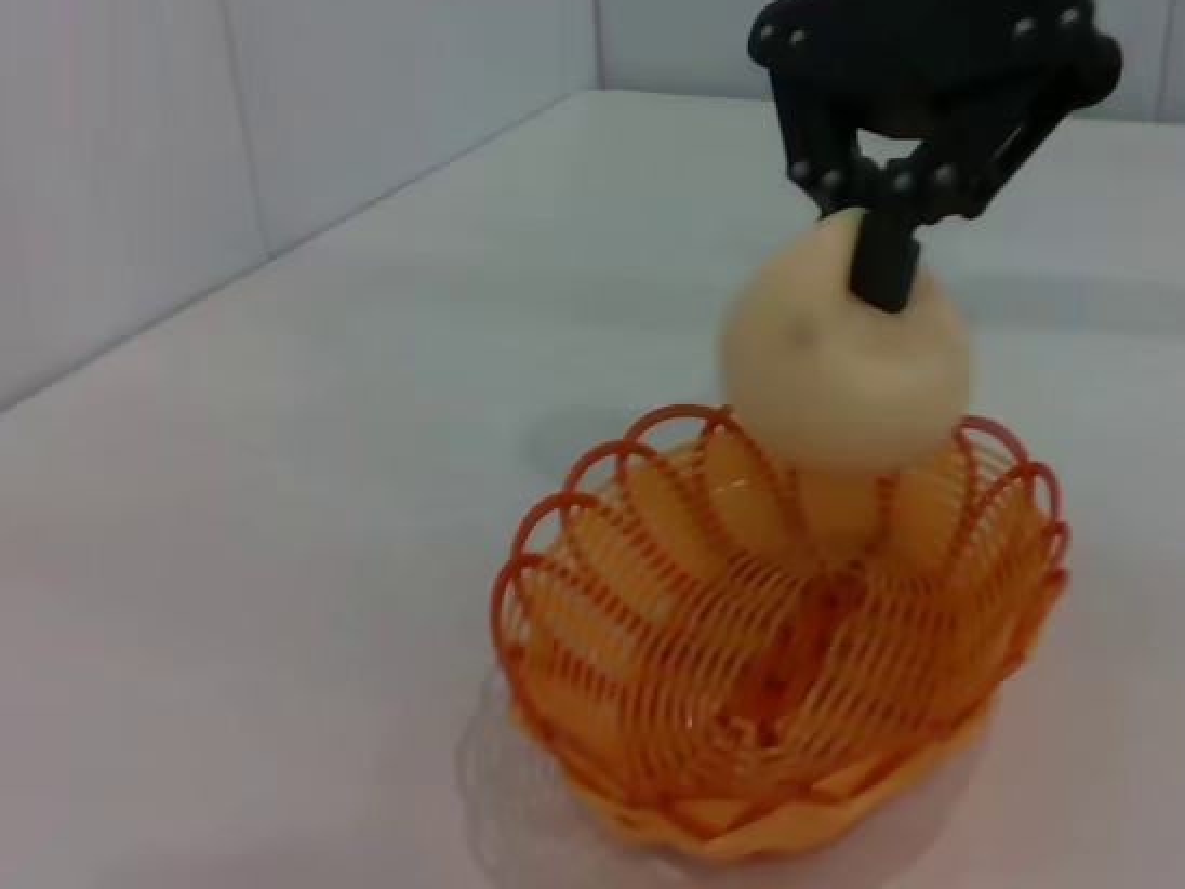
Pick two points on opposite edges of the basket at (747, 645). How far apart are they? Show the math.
Real size ≈ 12.0 cm
Opposite edges: (491, 624), (1033, 646)
Size in pixels = √((1033 - 491)² + (646 - 624)²) = 542 px
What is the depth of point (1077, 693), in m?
0.354
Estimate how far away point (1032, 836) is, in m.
0.309
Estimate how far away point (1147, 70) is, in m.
0.847
